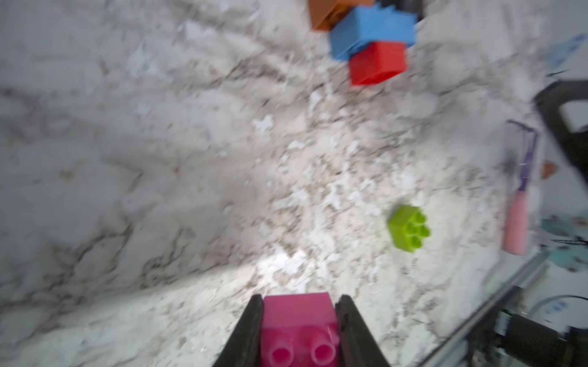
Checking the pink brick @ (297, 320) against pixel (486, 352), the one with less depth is the pink brick @ (297, 320).
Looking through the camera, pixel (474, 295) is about 12.7 inches away.
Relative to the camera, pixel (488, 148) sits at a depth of 12.4 inches.
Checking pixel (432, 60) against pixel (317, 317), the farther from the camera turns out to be pixel (432, 60).
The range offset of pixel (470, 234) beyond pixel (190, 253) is 7.0 inches.
